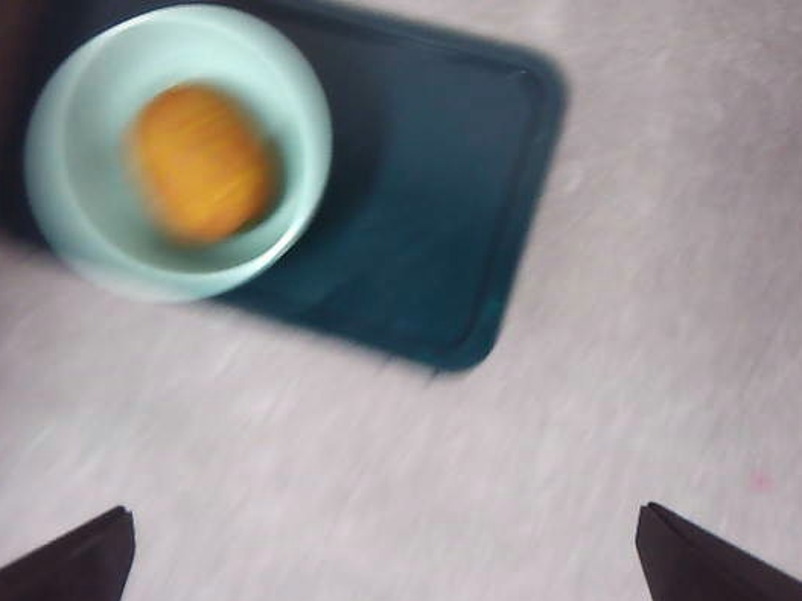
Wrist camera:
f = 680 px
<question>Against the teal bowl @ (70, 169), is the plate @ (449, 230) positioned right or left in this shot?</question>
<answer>right</answer>
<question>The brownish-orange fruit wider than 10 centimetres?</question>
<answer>no</answer>
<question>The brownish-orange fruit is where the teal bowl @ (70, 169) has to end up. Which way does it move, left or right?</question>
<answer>right</answer>
